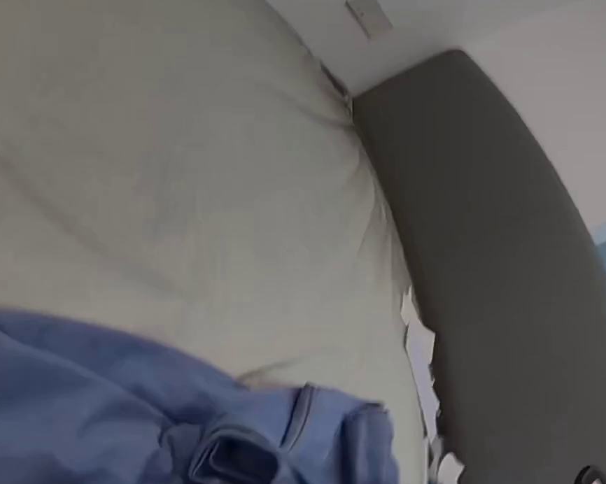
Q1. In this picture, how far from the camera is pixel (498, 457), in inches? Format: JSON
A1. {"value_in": 28.8}

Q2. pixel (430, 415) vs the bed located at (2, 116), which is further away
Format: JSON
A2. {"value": "pixel (430, 415)"}

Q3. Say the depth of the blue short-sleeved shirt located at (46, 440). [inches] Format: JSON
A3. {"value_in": 4.3}

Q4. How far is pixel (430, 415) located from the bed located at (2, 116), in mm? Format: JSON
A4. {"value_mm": 839}

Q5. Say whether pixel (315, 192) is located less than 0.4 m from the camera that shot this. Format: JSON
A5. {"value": false}

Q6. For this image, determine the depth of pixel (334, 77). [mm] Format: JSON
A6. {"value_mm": 1452}

